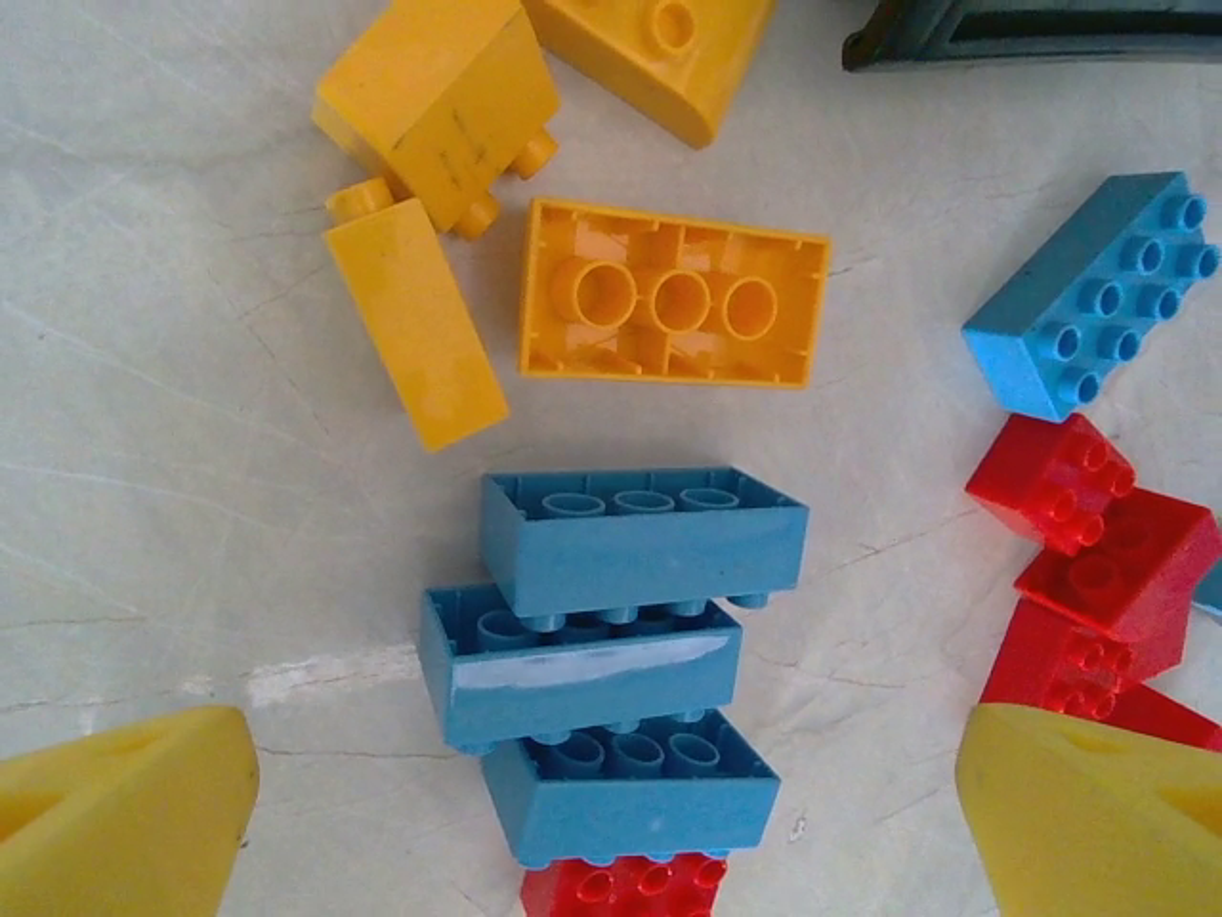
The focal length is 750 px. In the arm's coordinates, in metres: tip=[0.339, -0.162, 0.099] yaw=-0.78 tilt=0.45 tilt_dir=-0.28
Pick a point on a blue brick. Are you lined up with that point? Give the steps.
Blue brick: at (558, 562)
Going straight down, the gripper lands at: (484, 572)
Offset right in the image ≈ 0.012 m
Offset up in the image ≈ 0.005 m
Image right, in the arm's axes = (cos(yaw), sin(yaw)) = (cos(-0.78), sin(-0.78)) = (0.711, -0.703)
Image up, in the arm's axes = (-sin(yaw), cos(yaw)) = (0.703, 0.711)
Move = offset right · image right + offset up · image up = 0.012 · (0.711, -0.703) + 0.005 · (0.703, 0.711) = (0.012, -0.005) m
New position = tip + move = (0.339, -0.162) + (0.012, -0.005) = (0.351, -0.167) m
Length of the move = √(0.012² + (-0.005)²) = 0.013 m
Lined up (within 0.02 m)? 0.013 < 0.02, so yes
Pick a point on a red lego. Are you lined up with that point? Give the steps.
Red lego: at (1051, 478)
Going straight down, the gripper lands at: (484, 572)
Offset right in the image ≈ 0.156 m
Offset up in the image ≈ 0.003 m
Image right, in the arm's axes = (cos(yaw), sin(yaw)) = (cos(-0.78), sin(-0.78)) = (0.711, -0.703)
Image up, in the arm's axes = (-sin(yaw), cos(yaw)) = (0.703, 0.711)
Move = offset right · image right + offset up · image up = 0.156 · (0.711, -0.703) + 0.003 · (0.703, 0.711) = (0.113, -0.108) m
New position = tip + move = (0.339, -0.162) + (0.113, -0.108) = (0.452, -0.270) m
Length of the move = √(0.113² + (-0.108)²) = 0.156 m
Lined up (within 0.02 m)? 0.156 ≥ 0.02, so no
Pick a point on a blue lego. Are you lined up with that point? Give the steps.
Blue lego: at (1114, 272)
Going straight down, the gripper lands at: (484, 572)
Offset right in the image ≈ 0.166 m
Offset up in the image ≈ 0.057 m
Image right, in the arm's axes = (cos(yaw), sin(yaw)) = (cos(-0.78), sin(-0.78)) = (0.711, -0.703)
Image up, in the arm's axes = (-sin(yaw), cos(yaw)) = (0.703, 0.711)
Move = offset right · image right + offset up · image up = 0.166 · (0.711, -0.703) + 0.057 · (0.703, 0.711) = (0.158, -0.076) m
New position = tip + move = (0.339, -0.162) + (0.158, -0.076) = (0.497, -0.238) m
Length of the move = √(0.158² + (-0.076)²) = 0.175 m
Lined up (within 0.02 m)? 0.175 ≥ 0.02, so no
